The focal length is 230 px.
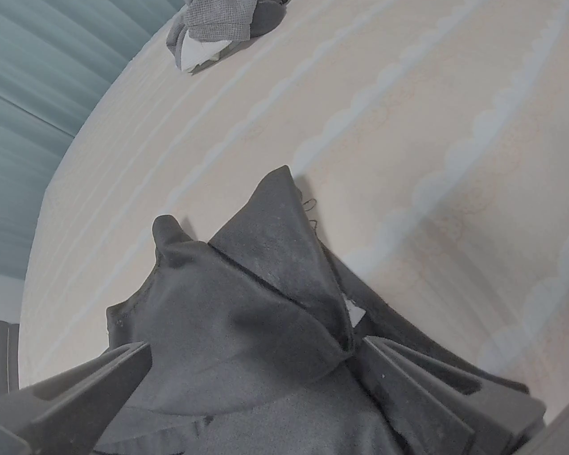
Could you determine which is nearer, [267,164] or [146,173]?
[267,164]

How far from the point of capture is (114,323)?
161 millimetres

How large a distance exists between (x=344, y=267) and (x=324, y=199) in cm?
4.3

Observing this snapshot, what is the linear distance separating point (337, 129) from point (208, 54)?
9.31 inches

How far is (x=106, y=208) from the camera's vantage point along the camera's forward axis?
0.294 m

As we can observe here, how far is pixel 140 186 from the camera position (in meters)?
0.254

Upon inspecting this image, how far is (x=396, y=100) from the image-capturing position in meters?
0.139

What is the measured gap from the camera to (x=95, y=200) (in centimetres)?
33.7

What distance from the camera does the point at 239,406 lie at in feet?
0.332

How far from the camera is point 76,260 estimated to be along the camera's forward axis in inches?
12.15

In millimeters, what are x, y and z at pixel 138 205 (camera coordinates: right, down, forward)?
(-172, -27, 240)

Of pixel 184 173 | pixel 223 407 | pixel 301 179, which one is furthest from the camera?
pixel 184 173

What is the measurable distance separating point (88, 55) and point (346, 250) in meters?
1.651

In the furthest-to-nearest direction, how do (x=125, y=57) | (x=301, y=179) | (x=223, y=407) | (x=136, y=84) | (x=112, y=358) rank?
(x=125, y=57), (x=136, y=84), (x=301, y=179), (x=223, y=407), (x=112, y=358)

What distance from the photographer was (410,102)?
134 mm

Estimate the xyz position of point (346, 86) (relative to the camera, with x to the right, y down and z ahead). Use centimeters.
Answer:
(5.0, -10.8, 16.1)

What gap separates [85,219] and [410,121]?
50.1 cm

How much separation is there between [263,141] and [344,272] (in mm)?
120

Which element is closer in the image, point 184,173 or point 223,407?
point 223,407

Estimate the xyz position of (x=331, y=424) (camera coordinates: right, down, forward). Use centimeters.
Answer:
(2.5, 9.1, 8.7)

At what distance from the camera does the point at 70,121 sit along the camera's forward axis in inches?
39.60

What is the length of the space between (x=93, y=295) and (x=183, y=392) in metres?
0.231

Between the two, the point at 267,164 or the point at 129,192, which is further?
the point at 129,192
